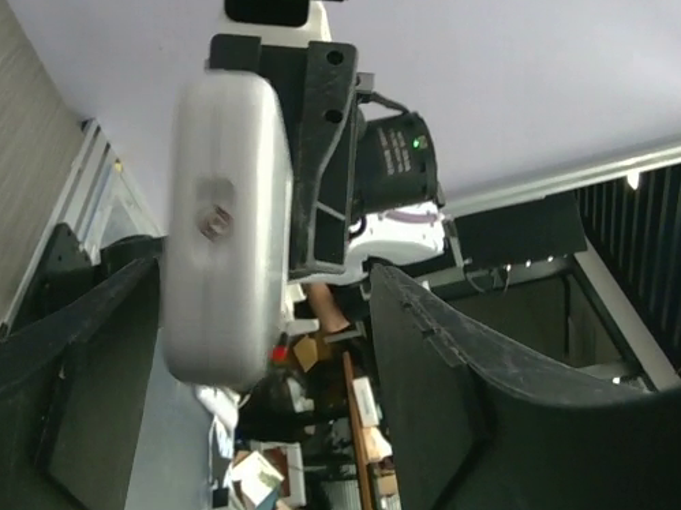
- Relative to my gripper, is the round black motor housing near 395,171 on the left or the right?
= right
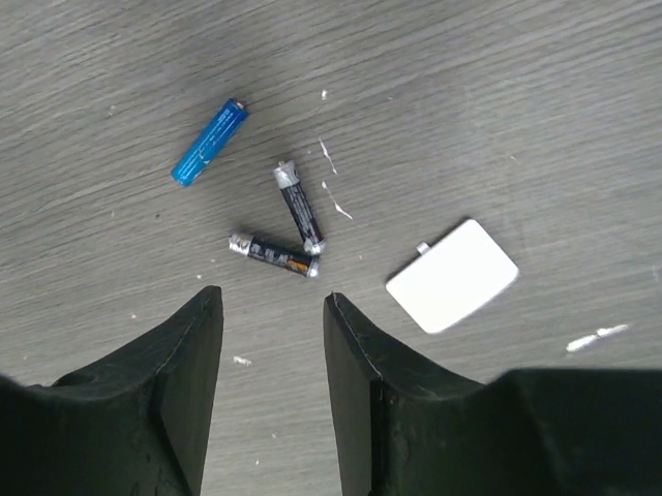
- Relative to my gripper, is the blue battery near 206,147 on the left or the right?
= left
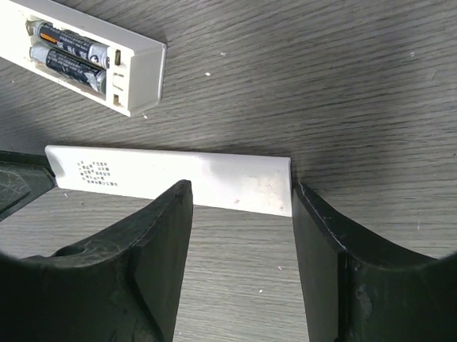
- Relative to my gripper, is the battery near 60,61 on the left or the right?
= left
